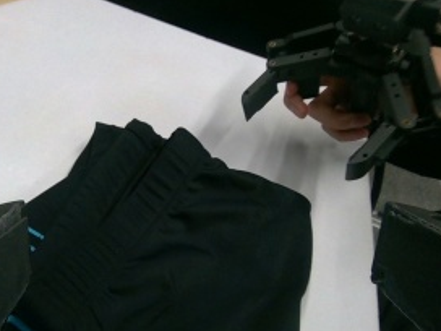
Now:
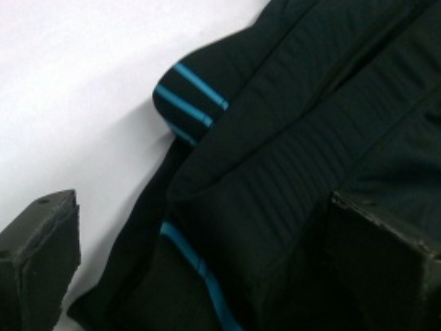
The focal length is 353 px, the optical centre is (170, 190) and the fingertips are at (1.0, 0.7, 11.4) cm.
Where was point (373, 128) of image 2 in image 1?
[137, 229]
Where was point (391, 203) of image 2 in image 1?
[154, 270]
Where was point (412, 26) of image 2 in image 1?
[151, 168]
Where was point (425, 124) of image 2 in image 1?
[169, 220]
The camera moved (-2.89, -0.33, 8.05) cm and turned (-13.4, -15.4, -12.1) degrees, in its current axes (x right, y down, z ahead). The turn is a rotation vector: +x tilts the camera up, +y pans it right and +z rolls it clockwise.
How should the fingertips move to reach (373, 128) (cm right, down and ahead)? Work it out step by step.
In image 1: (137, 229)
Lens distortion: small
Without the rotation = (137, 229) rotated by (13.4, 15.4, 12.1) degrees = (234, 148)
Shift in x = 234 − 373 = -139 px
Pixels from centre = 234 − 170 = 64 px
Depth = (focal length × move right − pixels from centre × move ahead) ÷ shift = (353 × (-2.89) − 64 × 8.05) ÷ (-139) = (-1020.17 − 515.2) ÷ (-139) = -1535.37 ÷ (-139) = 11.0 cm
Right of the camera = (x − centre x) × depth ÷ focal length = (373 − 170) × 11.0 ÷ 353 = 6.3 cm
Down from the camera = (y − centre y) × depth ÷ focal length = (128 − 190) × 11.0 ÷ 353 = -1.9 cm
From the fingertips = (right, down, depth) − fingertips = (6.3, -1.9, 11.0) − (1.0, 0.7, 11.4) = (5.3, -2.6, -0.4) cm
Between the fingers? no
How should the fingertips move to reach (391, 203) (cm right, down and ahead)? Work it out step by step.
In image 1: (154, 270)
Lens distortion: small
Without the rotation = (154, 270) rotated by (13.4, 15.4, 12.1) degrees = (241, 192)
Shift in x = 241 − 391 = -150 px
Pixels from centre = 241 − 170 = 71 px
Depth = (focal length × move right − pixels from centre × move ahead) ÷ shift = (353 × (-2.89) − 71 × 8.05) ÷ (-150) = (-1020.17 − 571.55) ÷ (-150) = -1591.72 ÷ (-150) = 10.6 cm
Right of the camera = (x − centre x) × depth ÷ focal length = (391 − 170) × 10.6 ÷ 353 = 6.6 cm
Down from the camera = (y − centre y) × depth ÷ focal length = (203 − 190) × 10.6 ÷ 353 = 0.4 cm
From the fingertips = (right, down, depth) − fingertips = (6.6, 0.4, 10.6) − (1.0, 0.7, 11.4) = (5.6, -0.3, -0.8) cm
Between the fingers? no
